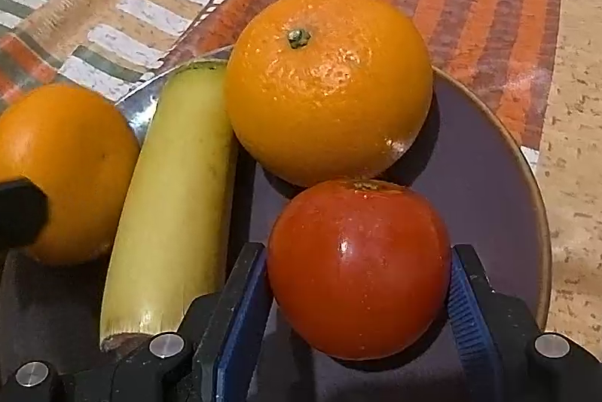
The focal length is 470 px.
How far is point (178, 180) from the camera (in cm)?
13.4
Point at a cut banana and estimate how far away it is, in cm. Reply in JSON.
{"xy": [175, 199], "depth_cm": 13.0}
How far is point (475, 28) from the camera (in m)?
0.196
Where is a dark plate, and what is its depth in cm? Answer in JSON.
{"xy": [501, 173], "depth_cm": 13.8}
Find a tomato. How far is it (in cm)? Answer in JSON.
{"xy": [359, 270], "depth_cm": 9.4}
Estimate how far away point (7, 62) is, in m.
0.232
